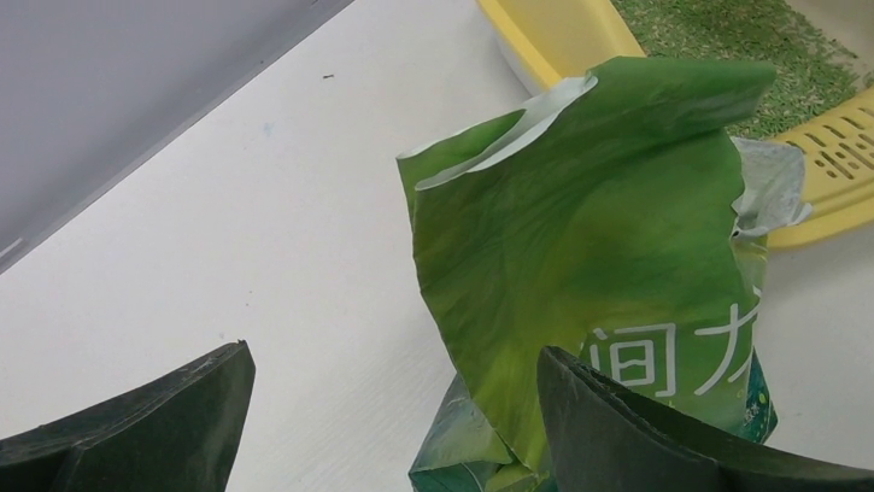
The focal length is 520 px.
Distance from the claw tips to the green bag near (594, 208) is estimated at seven centimetres.
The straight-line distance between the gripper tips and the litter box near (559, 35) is thirty-one centimetres.
